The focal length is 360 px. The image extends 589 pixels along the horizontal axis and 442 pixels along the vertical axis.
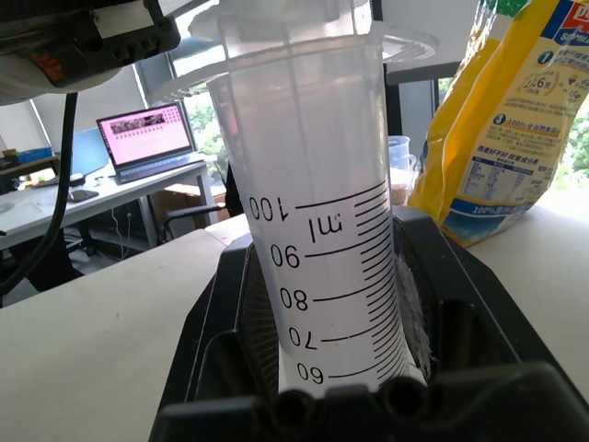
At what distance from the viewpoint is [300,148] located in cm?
6.5

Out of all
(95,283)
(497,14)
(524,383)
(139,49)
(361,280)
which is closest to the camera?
(524,383)

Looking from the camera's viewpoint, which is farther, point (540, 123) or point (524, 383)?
point (540, 123)

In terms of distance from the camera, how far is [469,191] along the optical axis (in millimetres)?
344

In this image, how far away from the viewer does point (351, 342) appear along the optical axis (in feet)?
0.256

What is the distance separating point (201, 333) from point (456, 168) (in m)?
0.331

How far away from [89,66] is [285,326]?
0.394 ft

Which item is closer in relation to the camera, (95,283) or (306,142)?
(306,142)

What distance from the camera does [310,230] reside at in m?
0.069

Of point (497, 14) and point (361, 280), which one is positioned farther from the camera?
point (497, 14)

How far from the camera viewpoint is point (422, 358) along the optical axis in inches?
2.69

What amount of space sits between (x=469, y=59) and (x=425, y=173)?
4.15 inches

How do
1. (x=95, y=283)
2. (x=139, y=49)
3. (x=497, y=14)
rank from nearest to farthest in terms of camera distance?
(x=139, y=49) → (x=497, y=14) → (x=95, y=283)

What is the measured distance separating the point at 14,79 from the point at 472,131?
1.063 ft

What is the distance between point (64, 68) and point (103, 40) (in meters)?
0.031

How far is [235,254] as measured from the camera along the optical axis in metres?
0.078

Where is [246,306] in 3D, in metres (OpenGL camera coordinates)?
(-0.008, -0.015, -0.066)

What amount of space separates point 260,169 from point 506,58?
295 mm

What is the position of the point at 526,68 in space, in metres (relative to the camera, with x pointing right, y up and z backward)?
(0.183, 0.118, -0.279)

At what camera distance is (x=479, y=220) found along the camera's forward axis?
0.362 metres

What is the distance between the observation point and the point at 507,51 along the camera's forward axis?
0.904 feet

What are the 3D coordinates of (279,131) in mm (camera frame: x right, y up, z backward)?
(-2, 16, -64)

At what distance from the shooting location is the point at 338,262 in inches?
2.80
